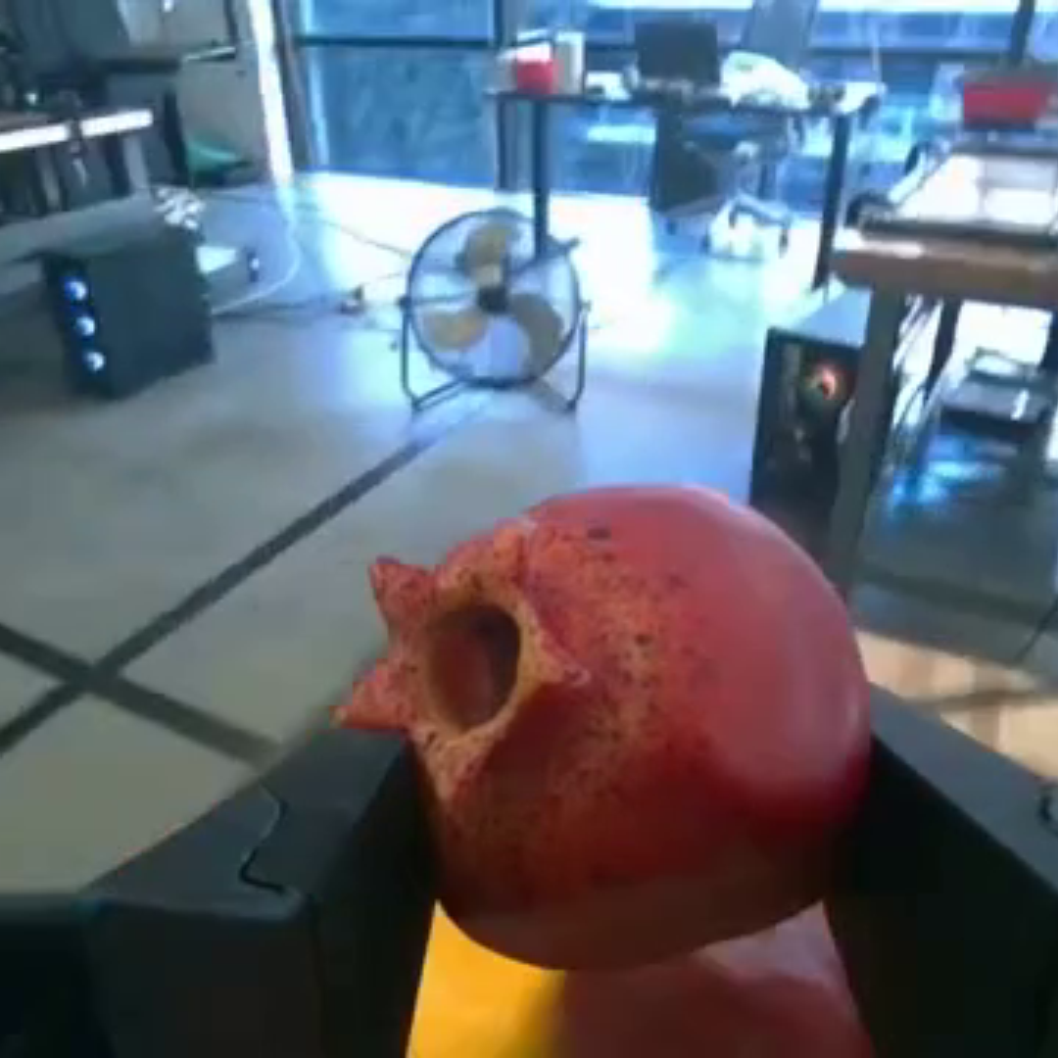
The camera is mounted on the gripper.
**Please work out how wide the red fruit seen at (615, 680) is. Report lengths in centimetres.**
3.9 centimeters

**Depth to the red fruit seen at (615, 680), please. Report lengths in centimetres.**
7.6 centimeters

